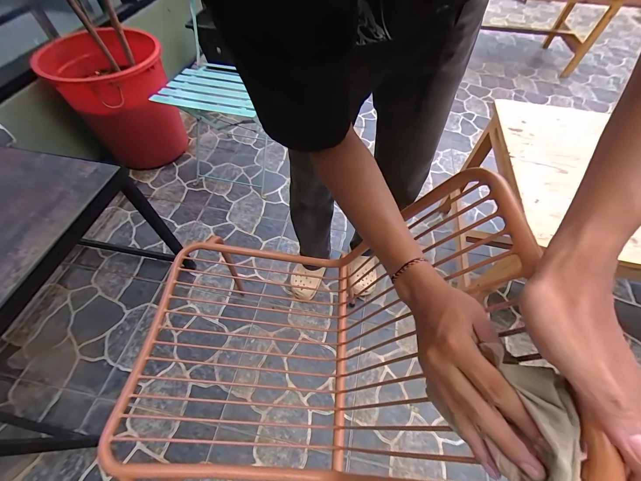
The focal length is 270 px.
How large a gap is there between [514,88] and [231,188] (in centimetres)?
221.2

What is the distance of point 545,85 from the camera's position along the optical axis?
2.081 metres

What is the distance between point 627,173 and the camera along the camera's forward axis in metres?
0.198

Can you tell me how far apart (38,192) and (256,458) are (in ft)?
2.918

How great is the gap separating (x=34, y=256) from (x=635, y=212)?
0.856 m

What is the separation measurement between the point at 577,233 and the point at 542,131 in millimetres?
853

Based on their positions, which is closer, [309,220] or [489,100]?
[309,220]

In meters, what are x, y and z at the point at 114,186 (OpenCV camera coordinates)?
(-0.528, -0.137, 0.695)

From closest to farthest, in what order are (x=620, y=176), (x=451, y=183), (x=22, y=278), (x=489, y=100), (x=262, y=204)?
(x=620, y=176) → (x=451, y=183) → (x=22, y=278) → (x=262, y=204) → (x=489, y=100)

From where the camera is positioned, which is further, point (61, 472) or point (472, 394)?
point (61, 472)

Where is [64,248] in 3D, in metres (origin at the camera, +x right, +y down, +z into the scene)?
(-0.559, 0.017, 0.592)

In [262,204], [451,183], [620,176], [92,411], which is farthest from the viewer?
[262,204]

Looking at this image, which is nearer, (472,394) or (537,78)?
(472,394)

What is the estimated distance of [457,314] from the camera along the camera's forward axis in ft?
0.859

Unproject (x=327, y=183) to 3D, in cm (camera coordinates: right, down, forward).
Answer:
(1.0, -7.8, 36.9)

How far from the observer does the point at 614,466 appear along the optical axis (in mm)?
174

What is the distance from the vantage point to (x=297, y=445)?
806 mm

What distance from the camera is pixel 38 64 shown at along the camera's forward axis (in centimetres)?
105.1

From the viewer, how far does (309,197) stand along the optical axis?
2.560 ft

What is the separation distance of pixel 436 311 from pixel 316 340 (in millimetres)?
786

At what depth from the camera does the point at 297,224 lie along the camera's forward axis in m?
0.891

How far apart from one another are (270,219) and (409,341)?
2.561 ft

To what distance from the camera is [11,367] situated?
2.955 feet
